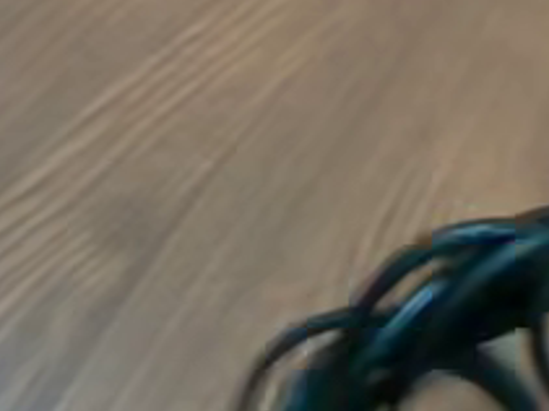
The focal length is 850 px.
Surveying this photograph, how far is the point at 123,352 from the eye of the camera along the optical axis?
41.5cm

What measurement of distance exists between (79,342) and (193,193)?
0.112 m

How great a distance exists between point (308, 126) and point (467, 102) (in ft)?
0.447

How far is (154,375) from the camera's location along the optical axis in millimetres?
413

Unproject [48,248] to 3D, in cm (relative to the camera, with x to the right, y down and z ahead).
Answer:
(-10.7, 2.2, 43.9)

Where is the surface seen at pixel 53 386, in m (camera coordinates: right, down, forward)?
(-0.097, 0.082, 0.396)

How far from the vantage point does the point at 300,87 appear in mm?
565

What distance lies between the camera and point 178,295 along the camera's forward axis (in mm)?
443

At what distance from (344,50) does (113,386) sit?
30.2 cm

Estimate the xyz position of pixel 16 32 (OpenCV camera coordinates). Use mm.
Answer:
(-140, -95, 520)

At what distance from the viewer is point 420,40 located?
2.096ft

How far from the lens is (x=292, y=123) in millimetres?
544

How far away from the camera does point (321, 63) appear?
58.6 cm

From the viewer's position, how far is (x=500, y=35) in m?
0.678

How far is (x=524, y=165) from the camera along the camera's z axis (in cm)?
58.9

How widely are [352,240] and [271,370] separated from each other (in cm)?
10.3
